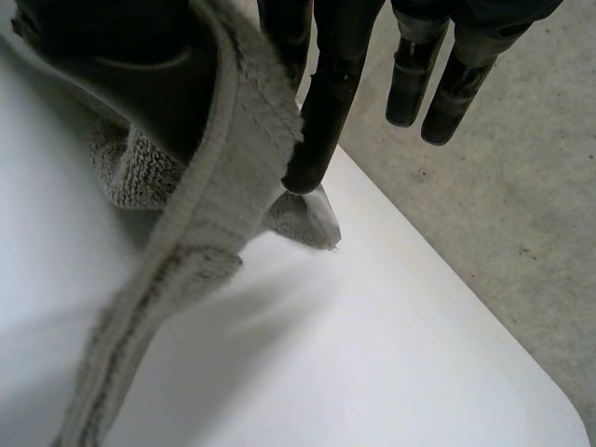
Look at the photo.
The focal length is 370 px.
1. Let me know the depth of the spot at pixel column 574, row 268. (Unit: centimeters) Leave out the unit.
55.5
2. how far is it the spot at pixel column 574, row 268 to the spot at pixel column 547, row 139
(Unit: centimeters) Leave out the unit.
20.2
3. Compute the depth of the spot at pixel column 488, row 279 in camera coordinates. (Unit: centimeters) Leave out the unit.
61.8
4. the camera and the spot at pixel column 547, row 139 more than 27cm apart? Yes or no?
Yes
5. Please tell me the depth of the spot at pixel column 509, row 139 as seen from the camera. (Unit: centimeters) Leave out the unit.
57.3
6. Camera distance of the spot at pixel column 534, row 92 in centimeters? Leave out the unit.
54.9
7. I'd like the distance from the camera to the spot at pixel column 580, row 347. (Unit: centimeters) Leave out the unit.
56.5
